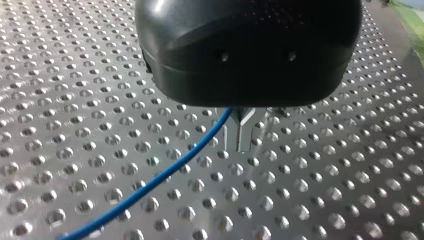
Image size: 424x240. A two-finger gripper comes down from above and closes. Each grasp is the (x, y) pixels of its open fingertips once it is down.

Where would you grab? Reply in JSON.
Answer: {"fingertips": [[155, 160], [251, 169]]}

